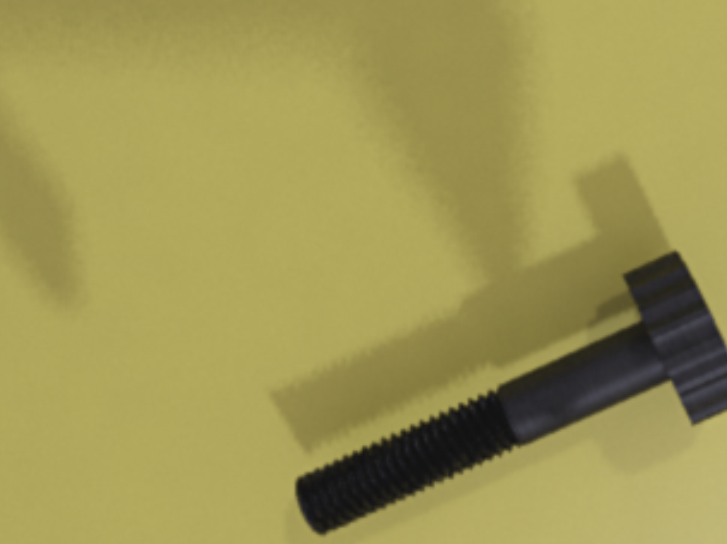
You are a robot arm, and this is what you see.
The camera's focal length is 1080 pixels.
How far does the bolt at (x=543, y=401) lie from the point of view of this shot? 5.9 inches
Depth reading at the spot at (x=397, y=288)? 6.6 inches
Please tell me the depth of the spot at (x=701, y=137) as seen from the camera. 6.1 inches
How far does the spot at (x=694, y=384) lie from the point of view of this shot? 5.5 inches
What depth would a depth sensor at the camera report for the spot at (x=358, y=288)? 6.6 inches
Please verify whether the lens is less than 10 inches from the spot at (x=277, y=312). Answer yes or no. Yes
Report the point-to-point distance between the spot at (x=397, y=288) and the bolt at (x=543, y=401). 1.2 inches
